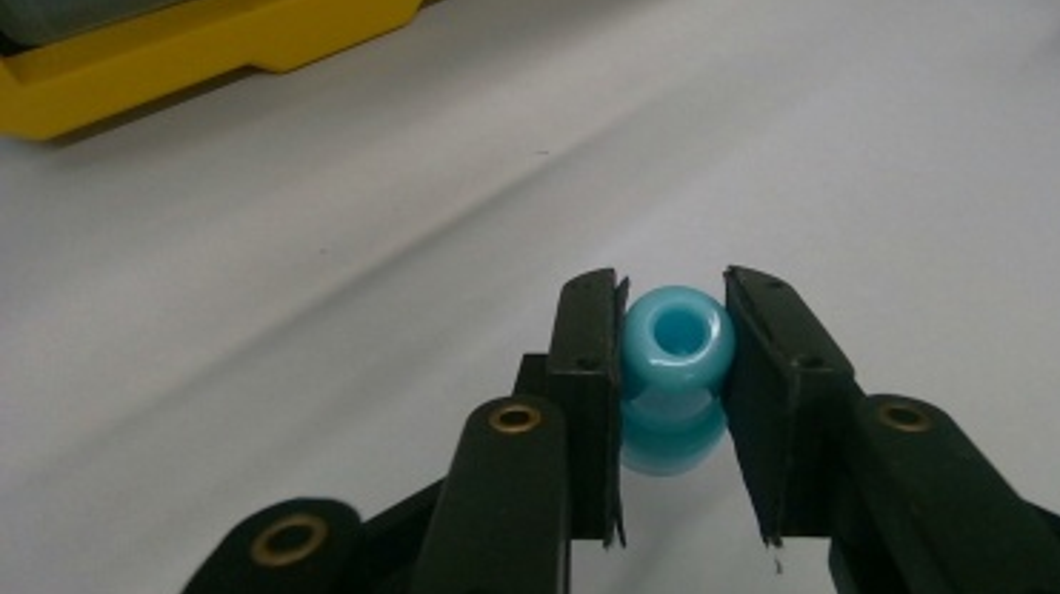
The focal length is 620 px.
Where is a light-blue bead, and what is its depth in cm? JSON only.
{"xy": [678, 338], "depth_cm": 9.2}
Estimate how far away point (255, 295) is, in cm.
15.7
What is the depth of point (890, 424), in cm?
6.8
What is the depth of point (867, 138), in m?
0.21
